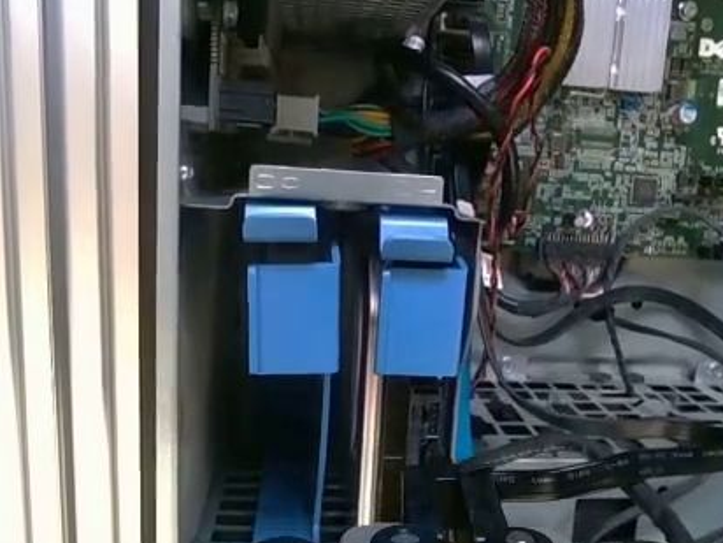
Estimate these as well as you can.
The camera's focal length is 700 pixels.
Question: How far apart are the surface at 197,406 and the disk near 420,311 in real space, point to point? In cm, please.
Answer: 8.0 centimetres

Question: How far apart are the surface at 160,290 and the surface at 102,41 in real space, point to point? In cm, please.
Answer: 19.1 centimetres

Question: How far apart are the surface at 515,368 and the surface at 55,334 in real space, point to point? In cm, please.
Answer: 20.7 centimetres

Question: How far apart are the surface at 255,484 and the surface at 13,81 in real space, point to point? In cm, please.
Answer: 19.3 centimetres

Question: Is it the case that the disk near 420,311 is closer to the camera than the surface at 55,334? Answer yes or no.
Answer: Yes

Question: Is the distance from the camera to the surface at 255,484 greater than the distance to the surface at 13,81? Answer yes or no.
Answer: No

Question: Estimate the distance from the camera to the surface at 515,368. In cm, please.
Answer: 32.2 centimetres

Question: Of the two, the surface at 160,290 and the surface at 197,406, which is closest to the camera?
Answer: The surface at 160,290

